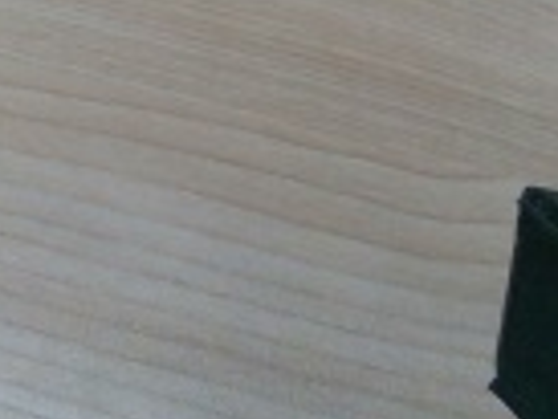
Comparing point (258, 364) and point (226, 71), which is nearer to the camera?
point (258, 364)

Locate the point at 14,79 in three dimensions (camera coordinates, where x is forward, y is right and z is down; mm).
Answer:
(185, -57, -28)

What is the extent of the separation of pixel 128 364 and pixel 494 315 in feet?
0.21

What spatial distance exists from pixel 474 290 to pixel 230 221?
0.05 m

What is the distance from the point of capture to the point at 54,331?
0.15m

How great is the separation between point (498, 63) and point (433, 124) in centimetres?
2.3

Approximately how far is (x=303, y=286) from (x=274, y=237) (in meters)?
0.01

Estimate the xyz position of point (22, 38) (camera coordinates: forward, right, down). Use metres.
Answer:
(0.191, -0.057, -0.038)

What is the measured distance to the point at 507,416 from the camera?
155 mm

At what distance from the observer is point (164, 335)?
0.512 ft

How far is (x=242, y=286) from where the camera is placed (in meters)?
0.16

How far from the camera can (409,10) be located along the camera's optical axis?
0.20 metres

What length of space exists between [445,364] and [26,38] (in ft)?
0.36

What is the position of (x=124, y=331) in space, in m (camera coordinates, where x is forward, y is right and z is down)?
(0.156, -0.028, 0.022)

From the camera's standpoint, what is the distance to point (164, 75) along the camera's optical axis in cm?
18.9

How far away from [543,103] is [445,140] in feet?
0.08

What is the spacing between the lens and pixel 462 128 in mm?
188

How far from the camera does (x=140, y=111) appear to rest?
183mm

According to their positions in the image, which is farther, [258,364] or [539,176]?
[539,176]

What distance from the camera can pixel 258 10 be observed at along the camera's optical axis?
202 millimetres
